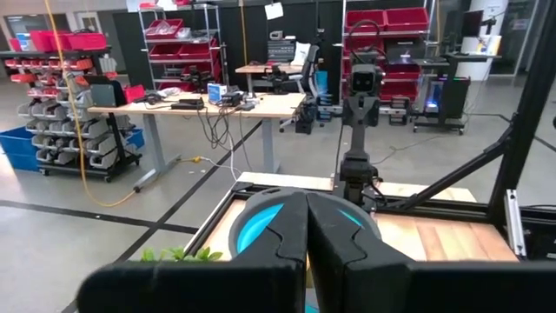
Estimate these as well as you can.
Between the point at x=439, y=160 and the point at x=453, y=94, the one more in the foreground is the point at x=439, y=160.
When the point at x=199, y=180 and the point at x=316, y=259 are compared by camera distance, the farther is the point at x=199, y=180.
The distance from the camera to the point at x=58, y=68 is 2.55 metres.
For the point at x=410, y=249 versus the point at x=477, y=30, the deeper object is the point at x=477, y=30.
